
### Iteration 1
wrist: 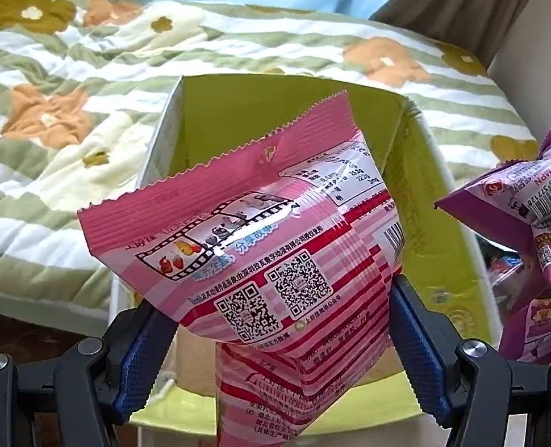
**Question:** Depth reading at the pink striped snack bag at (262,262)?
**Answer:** 93 millimetres.

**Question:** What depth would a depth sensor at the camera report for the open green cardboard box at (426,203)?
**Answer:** 333 millimetres.


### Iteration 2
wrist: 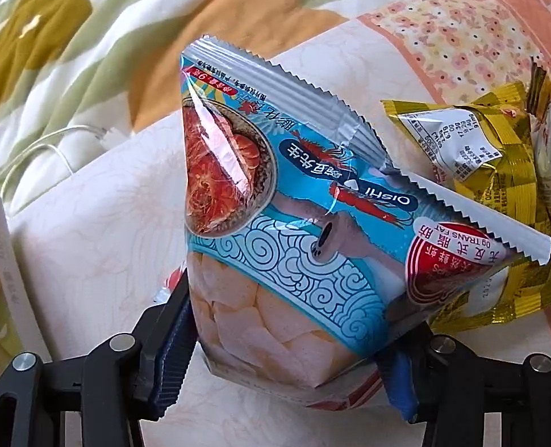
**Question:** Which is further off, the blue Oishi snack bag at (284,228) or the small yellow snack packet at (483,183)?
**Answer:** The small yellow snack packet.

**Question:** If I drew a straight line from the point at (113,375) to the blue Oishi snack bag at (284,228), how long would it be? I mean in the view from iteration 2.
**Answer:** 52 millimetres.

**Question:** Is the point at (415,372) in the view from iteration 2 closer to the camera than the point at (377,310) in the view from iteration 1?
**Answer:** Yes.

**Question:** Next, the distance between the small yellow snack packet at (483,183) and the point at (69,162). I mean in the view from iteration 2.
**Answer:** 441 millimetres.

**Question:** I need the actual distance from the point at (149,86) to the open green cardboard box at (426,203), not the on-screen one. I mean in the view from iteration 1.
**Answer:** 751 millimetres.

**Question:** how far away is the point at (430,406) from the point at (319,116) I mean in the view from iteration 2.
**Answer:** 74 millimetres.

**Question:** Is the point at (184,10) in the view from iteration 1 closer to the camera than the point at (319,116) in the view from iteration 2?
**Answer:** No.

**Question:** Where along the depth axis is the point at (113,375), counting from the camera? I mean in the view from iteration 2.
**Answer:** 67 millimetres.

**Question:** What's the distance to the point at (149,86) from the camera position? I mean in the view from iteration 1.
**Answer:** 809 millimetres.

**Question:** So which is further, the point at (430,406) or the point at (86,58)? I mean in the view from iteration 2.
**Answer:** The point at (86,58).

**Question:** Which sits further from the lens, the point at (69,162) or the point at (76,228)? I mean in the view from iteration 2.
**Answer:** The point at (69,162).

